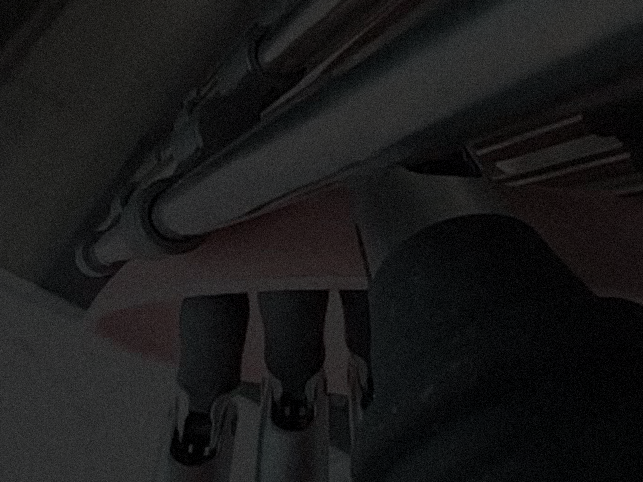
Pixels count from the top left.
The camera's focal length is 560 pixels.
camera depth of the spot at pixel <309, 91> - 6.3 cm
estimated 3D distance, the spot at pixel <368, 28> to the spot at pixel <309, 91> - 2.2 cm
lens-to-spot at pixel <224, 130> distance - 10.7 cm
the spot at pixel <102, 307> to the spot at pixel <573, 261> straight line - 8.9 cm
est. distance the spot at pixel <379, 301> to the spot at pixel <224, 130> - 5.7 cm
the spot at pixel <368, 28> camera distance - 7.9 cm
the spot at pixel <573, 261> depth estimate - 7.9 cm
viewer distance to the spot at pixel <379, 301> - 6.4 cm
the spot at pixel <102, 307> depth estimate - 11.6 cm
